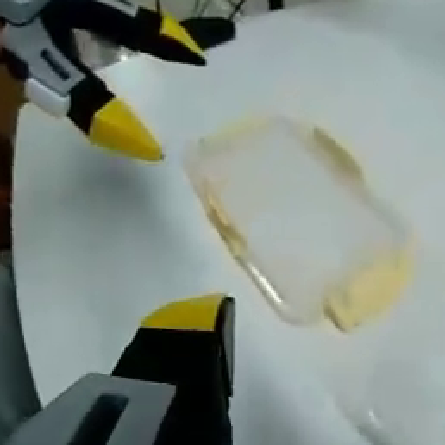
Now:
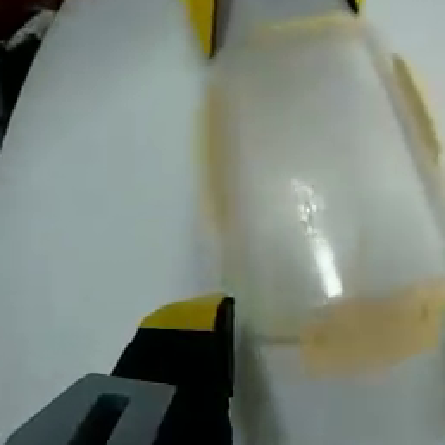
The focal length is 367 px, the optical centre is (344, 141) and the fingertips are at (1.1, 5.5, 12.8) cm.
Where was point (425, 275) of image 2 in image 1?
[386, 250]
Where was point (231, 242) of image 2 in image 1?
[252, 274]
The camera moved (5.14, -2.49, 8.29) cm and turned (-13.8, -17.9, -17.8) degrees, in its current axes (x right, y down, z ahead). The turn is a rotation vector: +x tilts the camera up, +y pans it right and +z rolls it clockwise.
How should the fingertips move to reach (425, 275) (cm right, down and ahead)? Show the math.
In image 1: (386, 250)
Lens distortion: noticeable, but triangulation still works here
Without the rotation = (386, 250) rotated by (13.8, 17.9, 17.8) degrees = (480, 190)
Parallax in y = 190 - 275 = -85 px
Pixels from centre = 190 - 141 = 49 px
Depth = (focal length * move down - pixels from centre * move ahead) / parallax = (367 * (-2.49) - 49 * 8.29) / (-85) = (-913.83 - 406.21) / (-85) = -1320.04 / (-85) = 15.5 cm
Right of the camera: about 3.7 cm
Down from the camera: about 6.0 cm
Offset = (right, down, depth) - fingertips = (3.7, 6.0, 15.5) - (1.1, 5.5, 12.8) = (2.6, 0.5, 2.7) cm
Between the fingers? no
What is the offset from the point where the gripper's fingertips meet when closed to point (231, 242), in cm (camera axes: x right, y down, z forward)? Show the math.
In image 1: (252, 274)
Lens distortion: noticeable, but triangulation still works here
Without the rotation = (252, 274) rotated by (13.8, 17.9, 17.8) degrees = (349, 164)
Parallax in x = 349 - 231 = 118 px
Pixels from centre = 349 - 344 = 5 px
Depth = (focal length * move right - pixels from centre * move ahead) / parallax = (367 * 5.14 - 5 * 8.29) / 118 = (1886.38 - 41.45) / 118 = 1844.93 / 118 = 15.6 cm
Right of the camera: about -5.1 cm
Down from the camera: about 4.6 cm
Offset = (right, down, depth) - fingertips = (-5.1, 4.6, 15.6) - (1.1, 5.5, 12.8) = (-6.2, -0.9, 2.8) cm
Between the fingers? no
